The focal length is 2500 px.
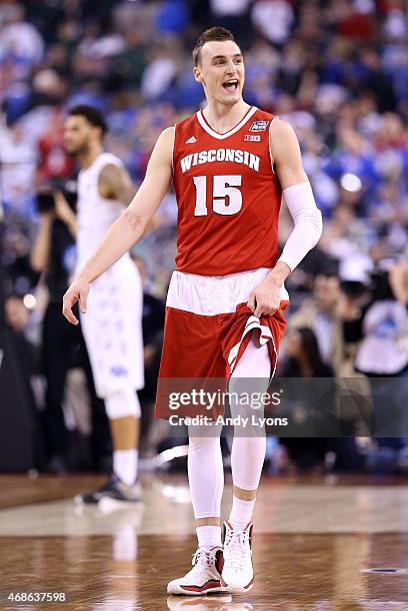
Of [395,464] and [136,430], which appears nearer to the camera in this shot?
[136,430]

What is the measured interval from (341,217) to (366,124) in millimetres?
4452

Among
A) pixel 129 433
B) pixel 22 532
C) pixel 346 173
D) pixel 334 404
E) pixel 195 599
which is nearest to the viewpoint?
pixel 195 599

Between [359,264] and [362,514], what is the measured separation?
7.93 meters

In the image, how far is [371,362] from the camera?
2062 centimetres

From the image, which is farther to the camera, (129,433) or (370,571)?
(129,433)

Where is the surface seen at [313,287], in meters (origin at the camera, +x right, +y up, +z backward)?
(0.96, 0.16, -21.86)

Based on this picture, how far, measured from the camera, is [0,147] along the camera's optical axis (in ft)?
101

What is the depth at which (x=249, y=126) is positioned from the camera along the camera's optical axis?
912 centimetres

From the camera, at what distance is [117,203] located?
51.7 ft

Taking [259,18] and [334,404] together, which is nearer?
[334,404]

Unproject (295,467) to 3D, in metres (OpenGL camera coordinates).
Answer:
(0.78, -1.38, -21.33)

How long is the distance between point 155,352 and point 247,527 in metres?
12.4

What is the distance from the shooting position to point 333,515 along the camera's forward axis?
1453 cm

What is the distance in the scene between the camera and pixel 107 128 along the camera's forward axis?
1667 centimetres

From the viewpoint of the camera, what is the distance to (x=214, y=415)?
354 inches

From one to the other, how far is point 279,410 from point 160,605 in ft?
30.6

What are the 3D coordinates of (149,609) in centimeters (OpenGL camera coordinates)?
(-17, -98, -803)

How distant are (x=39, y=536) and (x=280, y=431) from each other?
1330 millimetres

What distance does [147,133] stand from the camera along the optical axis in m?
30.1

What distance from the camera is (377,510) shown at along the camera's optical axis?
1505 centimetres

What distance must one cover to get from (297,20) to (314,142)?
7.16 m

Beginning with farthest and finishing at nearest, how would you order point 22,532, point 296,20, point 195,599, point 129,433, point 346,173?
point 296,20 > point 346,173 > point 129,433 > point 22,532 > point 195,599
